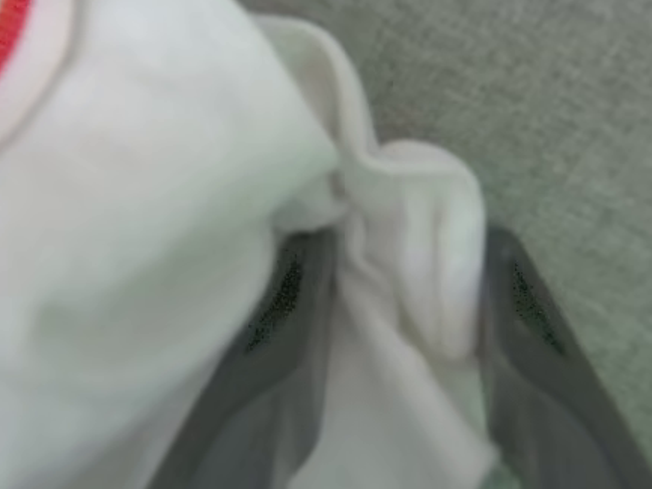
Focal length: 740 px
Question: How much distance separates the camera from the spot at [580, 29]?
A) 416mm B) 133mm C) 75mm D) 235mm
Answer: C)

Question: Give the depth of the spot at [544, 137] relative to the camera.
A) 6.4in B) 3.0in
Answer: B)

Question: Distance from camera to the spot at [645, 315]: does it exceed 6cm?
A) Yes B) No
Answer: A)

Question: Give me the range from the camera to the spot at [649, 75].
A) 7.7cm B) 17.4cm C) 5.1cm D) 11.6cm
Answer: A)

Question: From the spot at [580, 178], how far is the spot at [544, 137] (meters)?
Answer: 0.006m.

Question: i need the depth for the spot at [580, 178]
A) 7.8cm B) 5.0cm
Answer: A)

